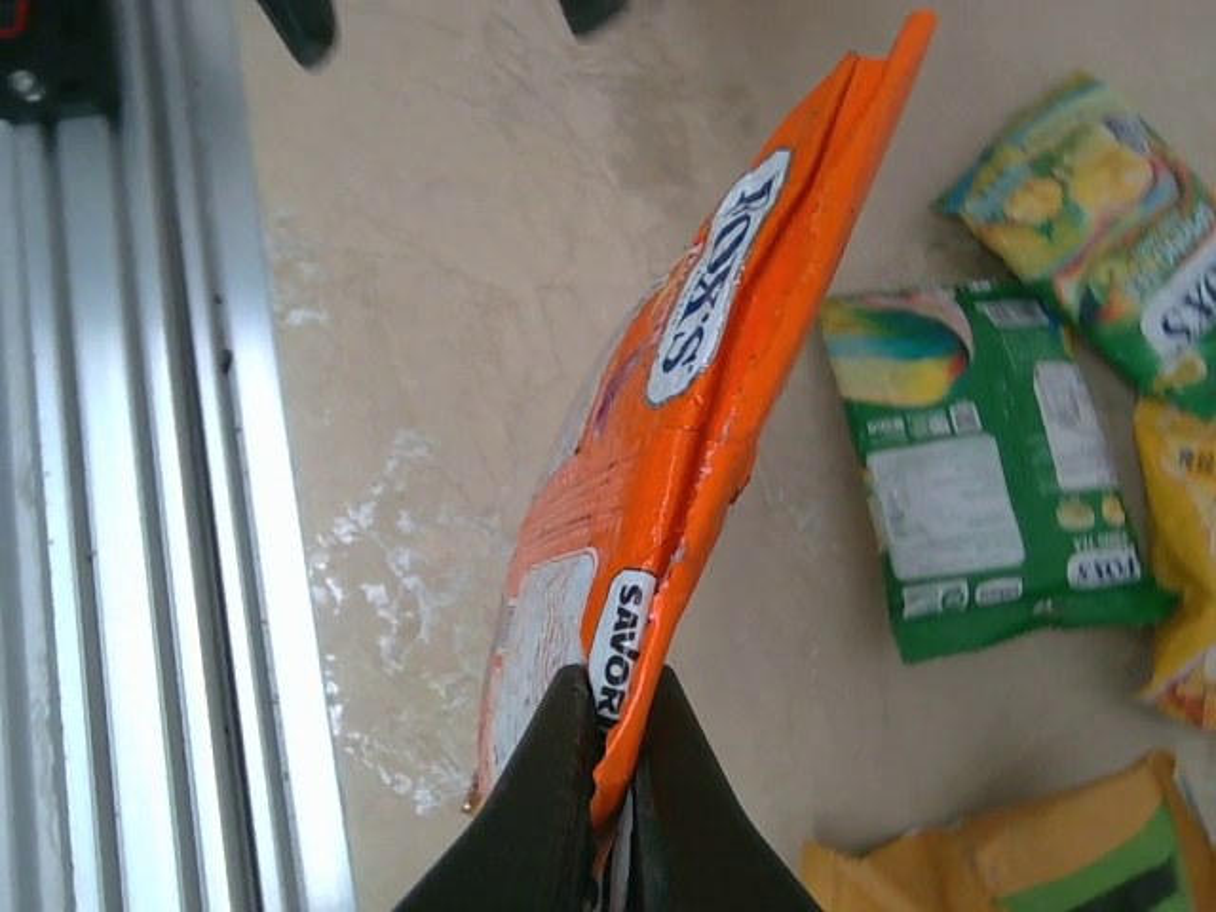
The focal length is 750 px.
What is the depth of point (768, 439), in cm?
35.5
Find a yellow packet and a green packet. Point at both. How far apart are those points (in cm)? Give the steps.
Yellow packet: pixel (1175, 441), depth ~ 35.0 cm
Green packet: pixel (1007, 540), depth ~ 32.0 cm
Gap in the image plane ~ 10.5 cm
Depth gap = 35.0 - 32.0 = 3.0 cm
Total distance = sqrt(gap in the image plane**2 + depth gap**2) = sqrt(10.5**2 + 3.0**2) = 10.9 cm
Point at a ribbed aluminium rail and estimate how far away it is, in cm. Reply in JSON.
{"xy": [171, 783], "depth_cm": 30.6}
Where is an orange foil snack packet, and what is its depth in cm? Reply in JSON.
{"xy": [656, 455], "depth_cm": 9.0}
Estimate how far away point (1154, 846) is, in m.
0.280
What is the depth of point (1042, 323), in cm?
35.9
